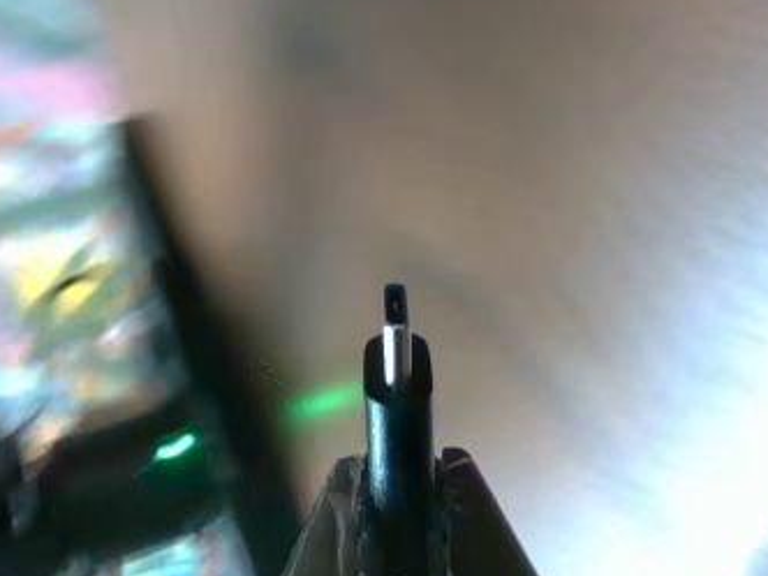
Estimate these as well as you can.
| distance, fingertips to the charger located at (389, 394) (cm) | 2 |
